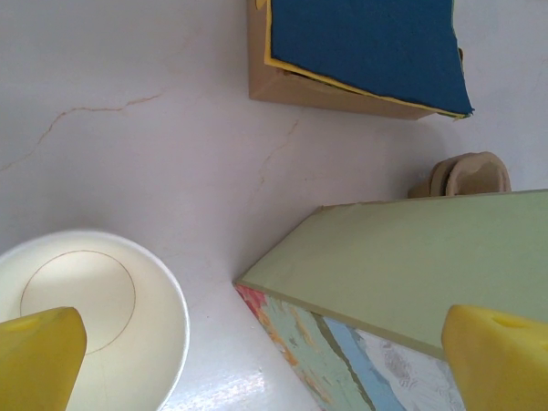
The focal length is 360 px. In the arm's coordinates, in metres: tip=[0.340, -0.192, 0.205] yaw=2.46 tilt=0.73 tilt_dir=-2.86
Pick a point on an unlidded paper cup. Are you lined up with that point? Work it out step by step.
Unlidded paper cup: at (125, 294)
Spot straight below the gripper: (190, 292)
Gap right in the picture ≈ -0.016 m
Gap up in the picture ≈ -0.010 m
Picture right, in the arm's axes = (cos(yaw), sin(yaw)) = (cos(2.46), sin(2.46)) = (-0.777, 0.630)
Picture up, in the arm's axes = (-sin(yaw), cos(yaw)) = (-0.630, -0.777)
Move = gap right × picture right + gap up × picture up = -0.016 × (-0.777, 0.630) + (-0.010) × (-0.630, -0.777) = (0.019, -0.002) m
Target = tip + move = (0.340, -0.192) + (0.019, -0.002) = (0.359, -0.194) m
Distance to move = √(0.019² + (-0.002)²) = 0.019 m
Lined up (within 0.02 m)? 0.019 < 0.02, so yes
